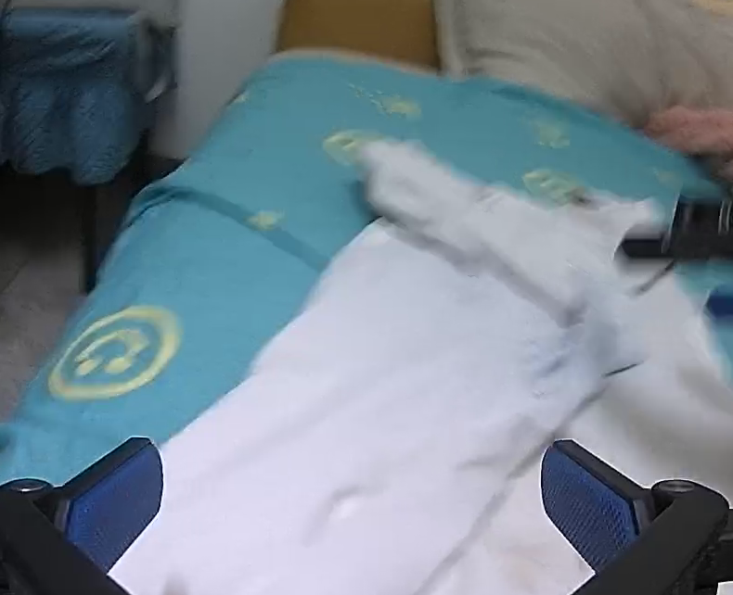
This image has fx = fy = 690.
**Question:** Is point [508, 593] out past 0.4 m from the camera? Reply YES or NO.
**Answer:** NO

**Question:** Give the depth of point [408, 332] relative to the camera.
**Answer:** 0.356 m

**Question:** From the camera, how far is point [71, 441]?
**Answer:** 0.278 m

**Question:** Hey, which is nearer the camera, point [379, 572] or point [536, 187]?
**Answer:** point [379, 572]

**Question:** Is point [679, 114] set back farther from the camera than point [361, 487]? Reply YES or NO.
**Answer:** YES

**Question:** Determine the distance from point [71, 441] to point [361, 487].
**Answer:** 0.128 m

